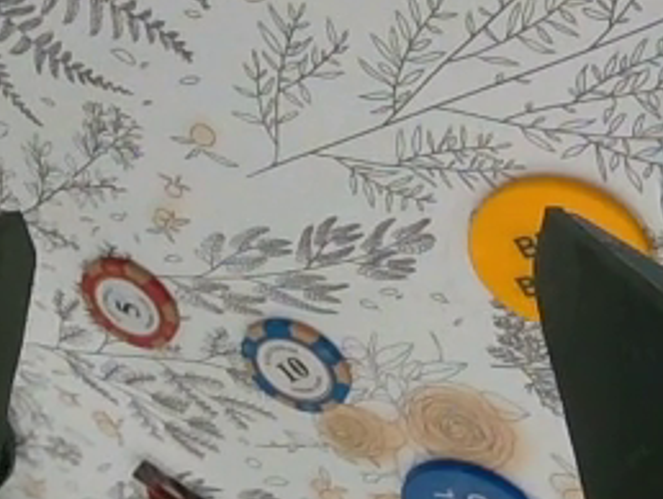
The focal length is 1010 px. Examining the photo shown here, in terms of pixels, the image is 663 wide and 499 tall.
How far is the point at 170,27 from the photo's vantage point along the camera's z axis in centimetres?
28.1

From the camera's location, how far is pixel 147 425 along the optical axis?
414 mm

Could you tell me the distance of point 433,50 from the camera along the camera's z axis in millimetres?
252

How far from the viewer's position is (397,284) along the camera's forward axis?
309 millimetres

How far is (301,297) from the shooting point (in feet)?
1.08

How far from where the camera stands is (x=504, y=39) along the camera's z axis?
9.56 inches

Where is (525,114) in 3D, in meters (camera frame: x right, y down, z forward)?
(0.049, -0.034, 0.254)

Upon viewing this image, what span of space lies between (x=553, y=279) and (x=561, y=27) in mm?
114

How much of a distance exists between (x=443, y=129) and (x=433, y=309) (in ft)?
0.21

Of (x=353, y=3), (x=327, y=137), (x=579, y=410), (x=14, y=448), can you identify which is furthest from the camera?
(x=14, y=448)

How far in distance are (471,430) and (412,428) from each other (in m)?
0.02

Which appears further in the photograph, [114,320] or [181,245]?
[114,320]

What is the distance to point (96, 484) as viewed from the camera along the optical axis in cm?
46.0

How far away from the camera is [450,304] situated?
306mm

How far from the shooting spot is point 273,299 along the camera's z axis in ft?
1.10

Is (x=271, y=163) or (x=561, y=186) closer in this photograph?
(x=561, y=186)

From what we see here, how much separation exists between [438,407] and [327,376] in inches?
1.49

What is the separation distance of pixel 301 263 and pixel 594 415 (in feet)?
0.65

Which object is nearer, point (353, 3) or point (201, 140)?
point (353, 3)

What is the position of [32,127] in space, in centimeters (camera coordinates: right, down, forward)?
(-10.0, -4.1, 33.0)

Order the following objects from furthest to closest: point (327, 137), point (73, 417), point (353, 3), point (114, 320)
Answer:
point (73, 417), point (114, 320), point (327, 137), point (353, 3)

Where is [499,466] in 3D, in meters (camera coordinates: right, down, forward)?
(0.055, 0.070, 0.342)

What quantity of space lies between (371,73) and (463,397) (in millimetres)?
117
